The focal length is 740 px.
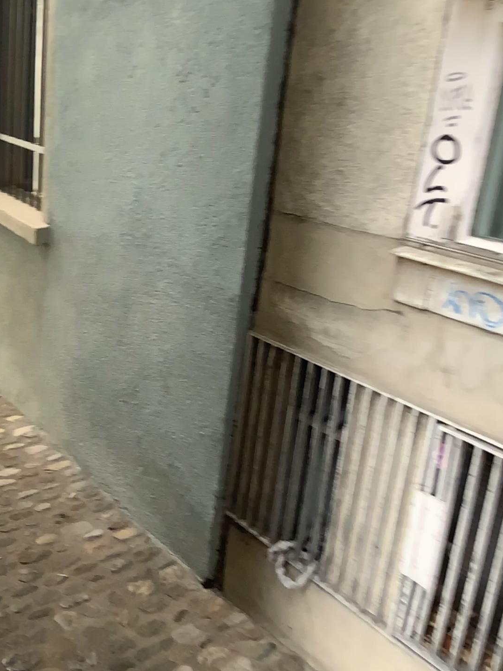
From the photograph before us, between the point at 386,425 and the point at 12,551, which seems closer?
the point at 386,425

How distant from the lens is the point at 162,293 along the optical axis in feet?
8.51

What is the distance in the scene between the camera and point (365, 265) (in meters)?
1.89

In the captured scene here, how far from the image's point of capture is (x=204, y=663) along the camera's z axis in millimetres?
2160

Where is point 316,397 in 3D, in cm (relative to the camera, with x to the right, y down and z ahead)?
(18, 17, 205)

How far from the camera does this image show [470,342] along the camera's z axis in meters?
1.68

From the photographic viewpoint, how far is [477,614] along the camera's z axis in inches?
78.5

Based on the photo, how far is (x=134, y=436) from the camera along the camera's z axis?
9.35 ft

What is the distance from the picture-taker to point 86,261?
10.4 ft

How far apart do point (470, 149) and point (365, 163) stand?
30cm

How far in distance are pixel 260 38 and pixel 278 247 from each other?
0.58m

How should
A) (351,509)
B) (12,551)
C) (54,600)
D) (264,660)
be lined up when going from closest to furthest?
(351,509) → (264,660) → (54,600) → (12,551)

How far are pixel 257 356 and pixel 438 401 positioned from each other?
63cm

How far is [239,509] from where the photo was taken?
2.39 metres

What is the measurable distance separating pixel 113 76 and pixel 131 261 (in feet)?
2.37

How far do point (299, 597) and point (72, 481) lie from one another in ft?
4.53

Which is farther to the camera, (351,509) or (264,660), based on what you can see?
(264,660)

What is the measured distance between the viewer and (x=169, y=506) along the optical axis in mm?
2650

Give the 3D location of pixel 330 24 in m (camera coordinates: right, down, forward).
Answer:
(0.20, -0.80, 1.90)

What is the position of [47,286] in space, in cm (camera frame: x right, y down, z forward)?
(-97, -23, 350)

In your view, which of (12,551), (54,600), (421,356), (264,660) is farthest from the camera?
(12,551)

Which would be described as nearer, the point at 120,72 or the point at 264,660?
the point at 264,660

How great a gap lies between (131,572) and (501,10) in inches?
79.7
